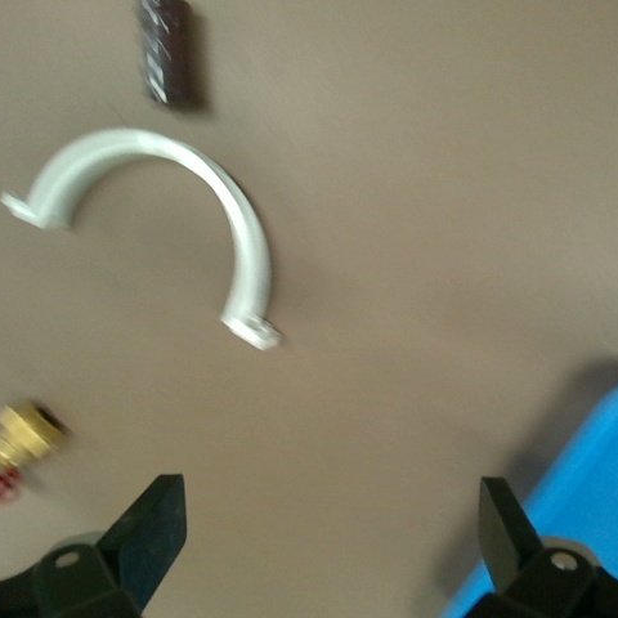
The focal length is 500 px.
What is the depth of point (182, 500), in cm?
15.0
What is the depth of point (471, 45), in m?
0.29
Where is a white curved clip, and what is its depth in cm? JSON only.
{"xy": [89, 157], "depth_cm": 32.8}
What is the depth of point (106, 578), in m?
0.10
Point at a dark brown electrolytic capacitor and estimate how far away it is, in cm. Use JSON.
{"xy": [169, 76], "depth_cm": 29.9}
